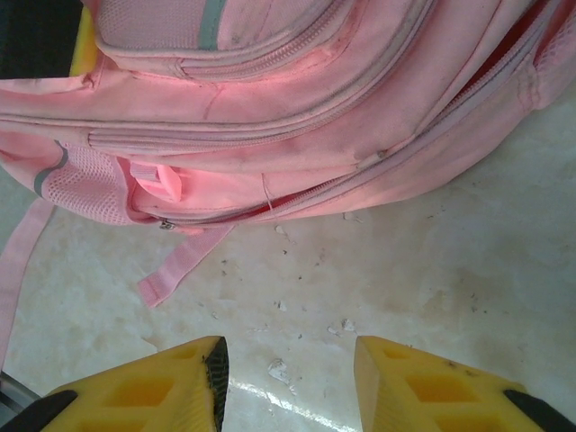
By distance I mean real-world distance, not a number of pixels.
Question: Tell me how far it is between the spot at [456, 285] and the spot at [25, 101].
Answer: The distance is about 0.301m.

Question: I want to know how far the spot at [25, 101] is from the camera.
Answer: The camera is 0.233m from the spot at [25, 101].

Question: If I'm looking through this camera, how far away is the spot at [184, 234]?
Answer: Estimated at 0.290m.

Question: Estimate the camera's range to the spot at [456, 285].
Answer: About 0.206m from the camera.

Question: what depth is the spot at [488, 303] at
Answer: It's roughly 0.198m from the lens.

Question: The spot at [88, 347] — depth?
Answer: Close to 0.305m.

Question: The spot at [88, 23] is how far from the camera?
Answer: Around 0.196m.

